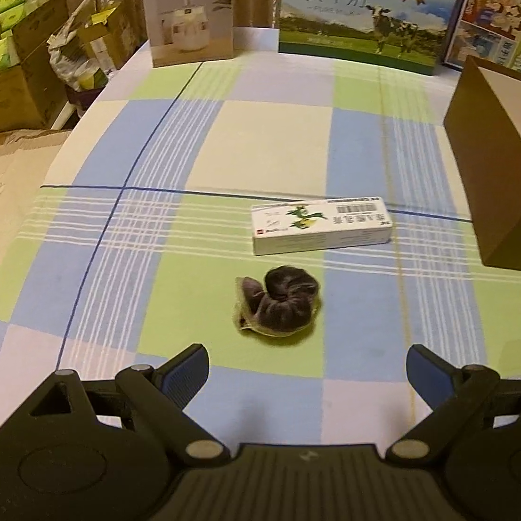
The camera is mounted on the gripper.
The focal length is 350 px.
- real length of the small white box at x=323, y=223: 4.9 inches
- required jaw opening for the small white box at x=323, y=223: 1.7 inches
- sensor-to-small white box at x=323, y=223 distance: 12.0 inches
